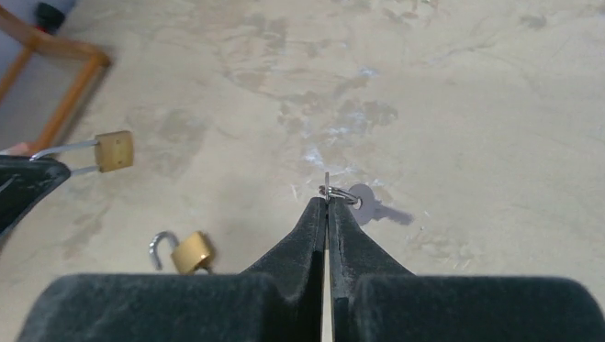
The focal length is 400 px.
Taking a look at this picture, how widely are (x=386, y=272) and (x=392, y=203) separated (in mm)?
265

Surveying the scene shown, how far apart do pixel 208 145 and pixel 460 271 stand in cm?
28.7

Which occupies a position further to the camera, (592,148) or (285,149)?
(285,149)

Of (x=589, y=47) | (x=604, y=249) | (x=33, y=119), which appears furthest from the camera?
(x=33, y=119)

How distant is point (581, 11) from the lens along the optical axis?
33.2cm

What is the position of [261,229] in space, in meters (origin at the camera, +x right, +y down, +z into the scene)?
(-0.038, 0.055, 0.378)

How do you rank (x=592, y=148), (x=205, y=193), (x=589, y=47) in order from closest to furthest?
(x=592, y=148) → (x=589, y=47) → (x=205, y=193)

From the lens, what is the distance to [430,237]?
1.027 feet

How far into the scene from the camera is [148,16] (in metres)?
0.593

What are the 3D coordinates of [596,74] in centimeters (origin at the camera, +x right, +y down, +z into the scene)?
(24.2, -7.9, 30.7)

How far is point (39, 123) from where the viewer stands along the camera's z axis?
58.3 cm

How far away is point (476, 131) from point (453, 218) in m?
0.079

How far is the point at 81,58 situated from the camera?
0.590 meters

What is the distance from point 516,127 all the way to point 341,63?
185 millimetres

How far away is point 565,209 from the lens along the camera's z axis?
0.920 ft

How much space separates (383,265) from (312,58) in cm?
38.0

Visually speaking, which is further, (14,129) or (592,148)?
(14,129)

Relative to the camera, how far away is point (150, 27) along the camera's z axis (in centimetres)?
57.8

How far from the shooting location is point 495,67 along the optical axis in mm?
345

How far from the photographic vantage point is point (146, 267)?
41.6 cm

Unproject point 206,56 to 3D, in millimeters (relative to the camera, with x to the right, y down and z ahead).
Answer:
(-120, -144, 505)

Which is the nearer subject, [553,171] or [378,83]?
[553,171]

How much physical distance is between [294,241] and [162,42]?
1.726 ft
